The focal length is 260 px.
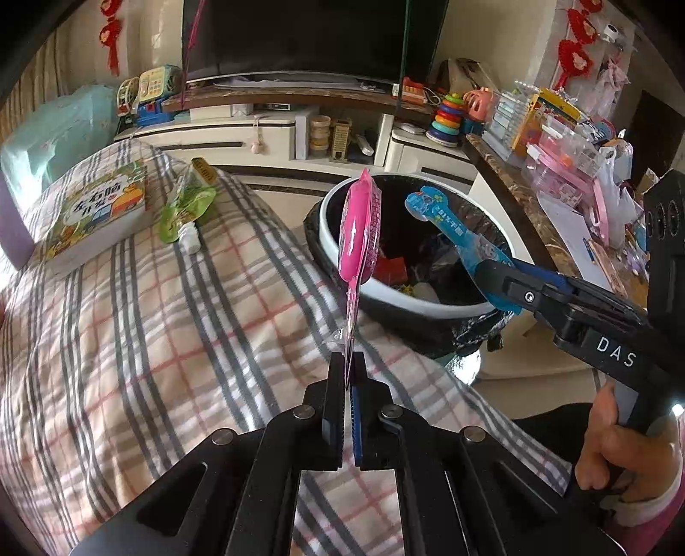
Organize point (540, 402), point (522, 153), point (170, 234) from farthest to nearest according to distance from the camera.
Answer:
point (540, 402), point (522, 153), point (170, 234)

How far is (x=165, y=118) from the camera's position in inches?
34.83

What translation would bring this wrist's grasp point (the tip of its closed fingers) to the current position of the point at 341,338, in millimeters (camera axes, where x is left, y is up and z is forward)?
(3, 4, 48)

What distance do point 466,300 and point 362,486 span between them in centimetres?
23.9

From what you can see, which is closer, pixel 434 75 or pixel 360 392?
pixel 360 392

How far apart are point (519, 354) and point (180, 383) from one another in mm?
780

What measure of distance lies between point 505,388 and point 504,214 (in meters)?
0.498

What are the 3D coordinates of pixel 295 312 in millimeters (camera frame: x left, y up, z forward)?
(37, -13, 191)

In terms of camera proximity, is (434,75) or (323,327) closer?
(323,327)

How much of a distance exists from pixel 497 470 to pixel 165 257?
27.5 cm

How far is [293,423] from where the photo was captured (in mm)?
73

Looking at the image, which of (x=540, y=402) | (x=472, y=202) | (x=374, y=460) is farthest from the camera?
(x=540, y=402)

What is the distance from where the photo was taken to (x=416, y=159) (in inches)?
38.74

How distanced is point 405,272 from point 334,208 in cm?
12.8

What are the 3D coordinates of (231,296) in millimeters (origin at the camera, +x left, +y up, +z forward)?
(89, -2, 192)

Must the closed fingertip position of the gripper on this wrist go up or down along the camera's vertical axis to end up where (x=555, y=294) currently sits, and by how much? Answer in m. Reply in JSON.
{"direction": "up", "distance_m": 0.034}

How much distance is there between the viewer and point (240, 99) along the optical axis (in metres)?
0.829

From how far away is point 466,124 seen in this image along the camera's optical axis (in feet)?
2.801

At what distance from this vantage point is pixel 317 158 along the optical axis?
1.087 meters

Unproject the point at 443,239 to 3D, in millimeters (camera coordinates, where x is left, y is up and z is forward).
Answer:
(-121, 68, 307)

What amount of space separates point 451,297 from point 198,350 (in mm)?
285

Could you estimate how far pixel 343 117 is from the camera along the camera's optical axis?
105.2cm

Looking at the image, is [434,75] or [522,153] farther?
[434,75]

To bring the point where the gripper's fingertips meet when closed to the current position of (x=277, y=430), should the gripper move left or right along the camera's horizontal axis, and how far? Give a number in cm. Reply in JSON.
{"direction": "left", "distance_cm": 2.0}

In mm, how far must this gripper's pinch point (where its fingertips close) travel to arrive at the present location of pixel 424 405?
70

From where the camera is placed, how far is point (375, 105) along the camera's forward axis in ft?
2.795

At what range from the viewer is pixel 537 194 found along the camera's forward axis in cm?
46.7
